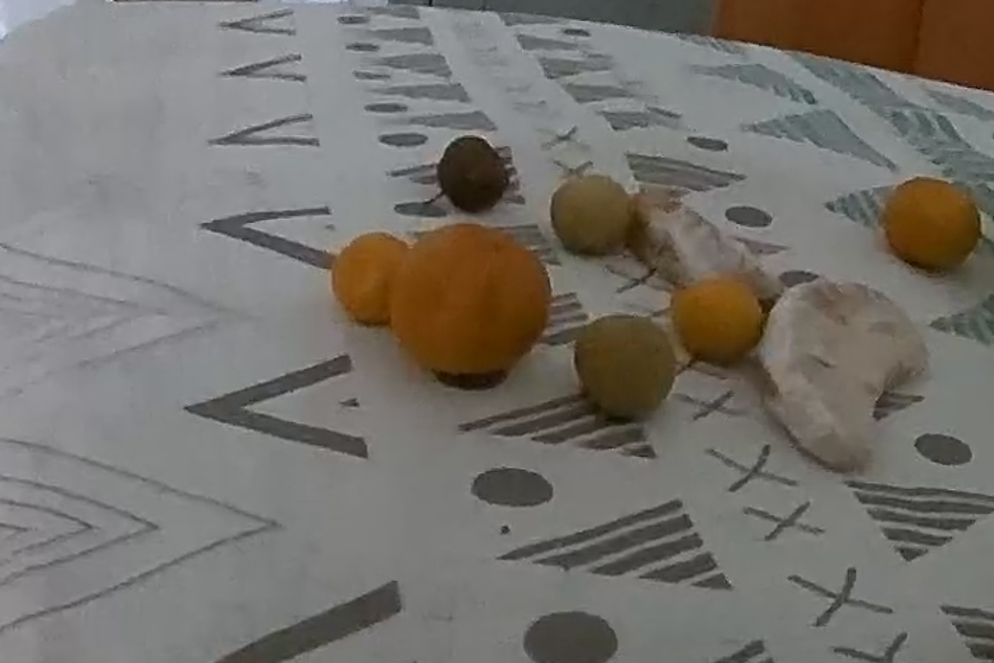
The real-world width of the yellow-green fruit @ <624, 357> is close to 2.6 cm.
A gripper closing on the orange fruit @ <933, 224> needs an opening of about 4.0 cm.
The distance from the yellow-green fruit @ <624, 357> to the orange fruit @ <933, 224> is 17.5 cm.
